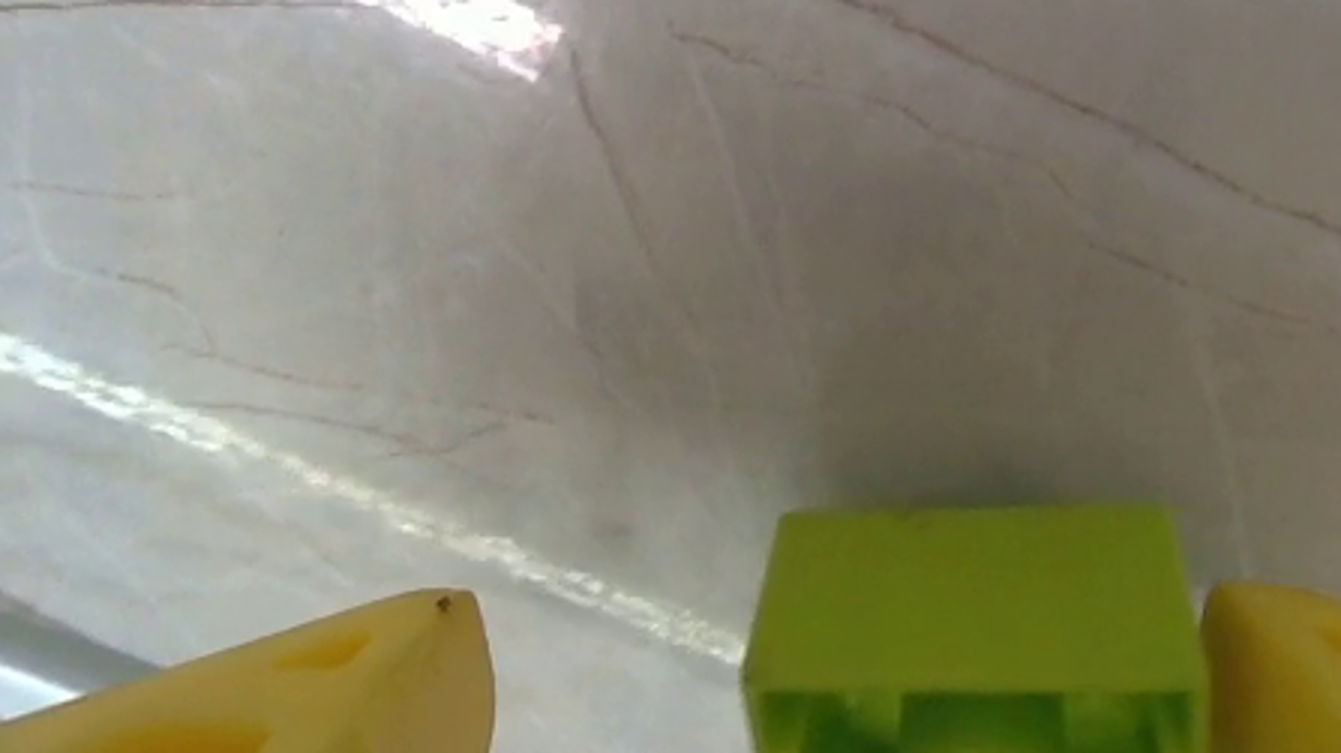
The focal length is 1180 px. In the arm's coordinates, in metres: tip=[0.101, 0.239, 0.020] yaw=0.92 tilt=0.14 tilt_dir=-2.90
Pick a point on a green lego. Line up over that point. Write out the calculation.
Green lego: at (976, 682)
Spot straight below the gripper: (838, 649)
Error right in the picture ≈ 0.010 m
Error up in the picture ≈ 0.006 m, ignoring height (the point only appears below the landing spot because of the viewpoint)
Picture right, in the arm's axes = (cos(yaw), sin(yaw)) = (cos(0.92), sin(0.92)) = (0.606, 0.796)
Picture up, in the arm's axes = (-sin(yaw), cos(yaw)) = (-0.796, 0.606)
Move = error right × picture right + error up × picture up = 0.010 × (0.606, 0.796) + 0.006 × (-0.796, 0.606) = (0.001, 0.012) m
Goal = tip + move = (0.101, 0.239) + (0.001, 0.012) = (0.102, 0.251) m
Distance to move = √(0.001² + 0.012²) = 0.012 m
Lined up already (within 0.02 m)? 0.012 < 0.02, so yes
